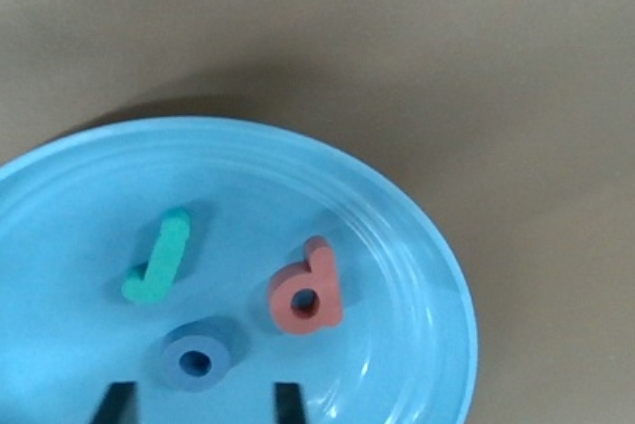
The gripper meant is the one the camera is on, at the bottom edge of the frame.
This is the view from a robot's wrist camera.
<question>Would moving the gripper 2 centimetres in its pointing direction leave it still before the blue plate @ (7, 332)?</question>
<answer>yes</answer>
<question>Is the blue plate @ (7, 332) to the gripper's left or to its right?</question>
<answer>Left, that's it.</answer>
